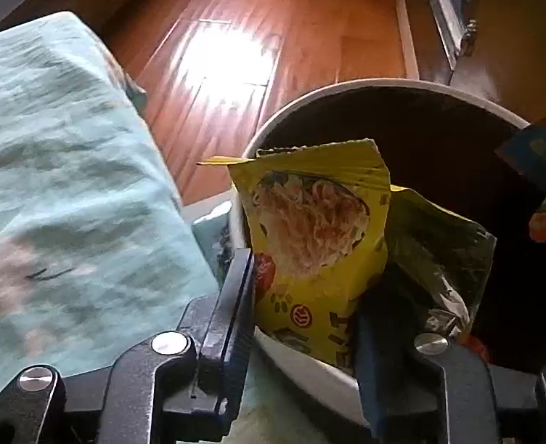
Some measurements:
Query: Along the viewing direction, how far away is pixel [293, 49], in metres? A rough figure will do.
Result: Its depth is about 1.17 metres.
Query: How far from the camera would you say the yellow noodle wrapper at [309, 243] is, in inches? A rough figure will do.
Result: Looks like 4 inches.
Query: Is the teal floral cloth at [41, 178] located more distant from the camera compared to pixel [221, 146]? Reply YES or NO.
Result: NO
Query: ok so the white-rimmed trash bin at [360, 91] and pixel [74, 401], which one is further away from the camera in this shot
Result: It would be the white-rimmed trash bin at [360, 91].
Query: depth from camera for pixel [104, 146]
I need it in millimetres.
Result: The camera is 249 millimetres from pixel [104, 146].
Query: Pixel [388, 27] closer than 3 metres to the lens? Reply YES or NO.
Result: YES
